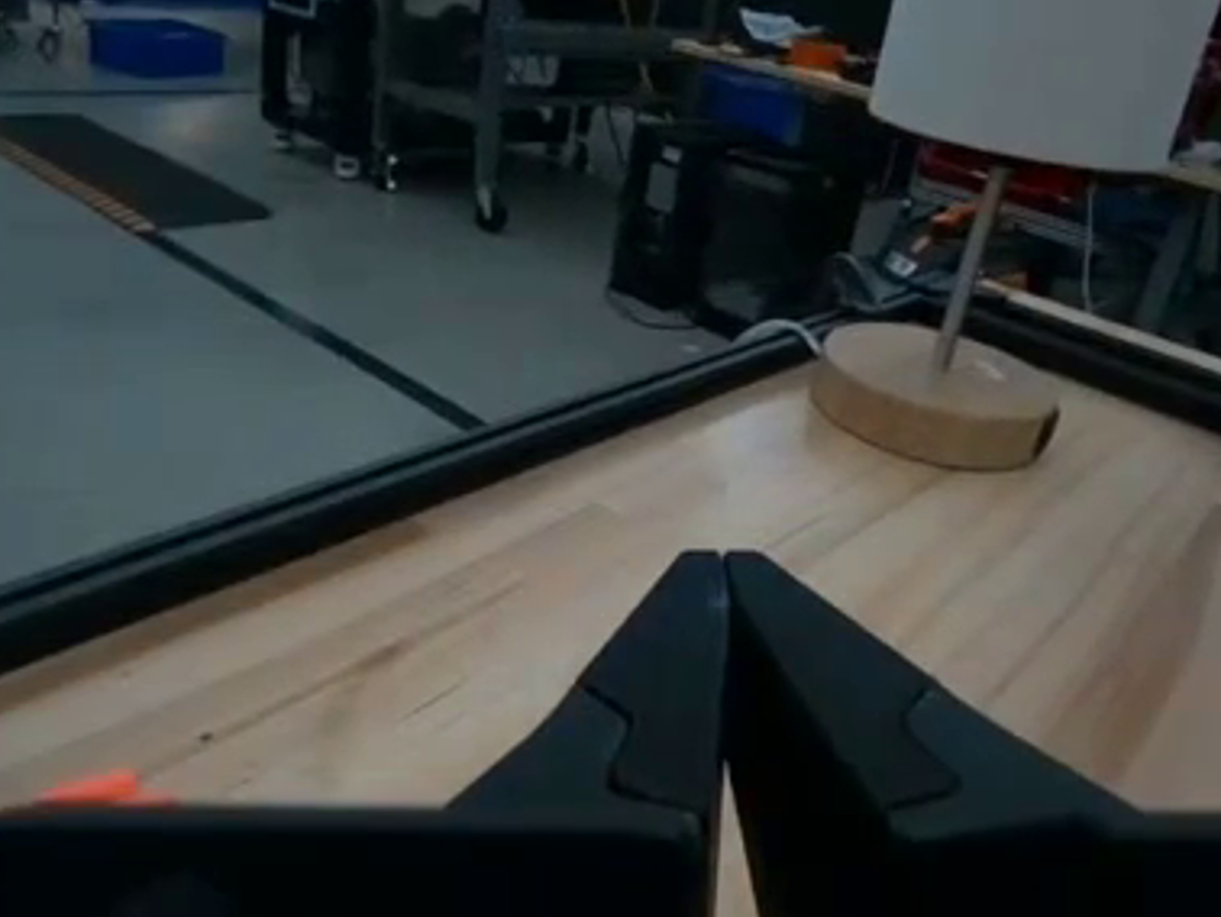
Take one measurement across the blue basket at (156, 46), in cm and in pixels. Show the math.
Actual size ≈ 57.5 cm
Opposite edges: (92, 48), (224, 48)
Size in pixels = 224 - 92 = 132 px
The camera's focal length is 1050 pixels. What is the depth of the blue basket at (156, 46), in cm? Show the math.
Distance = focal length · actual size / size in pixels = 1050 · 57.5 / 132 = 457.4 cm
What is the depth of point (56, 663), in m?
0.33
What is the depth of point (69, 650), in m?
0.34
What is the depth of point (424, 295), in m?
3.08
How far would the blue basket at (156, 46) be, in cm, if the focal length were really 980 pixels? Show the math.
Distance = focal length · actual size / size in pixels = 980 · 57.5 / 132 = 426.9 cm
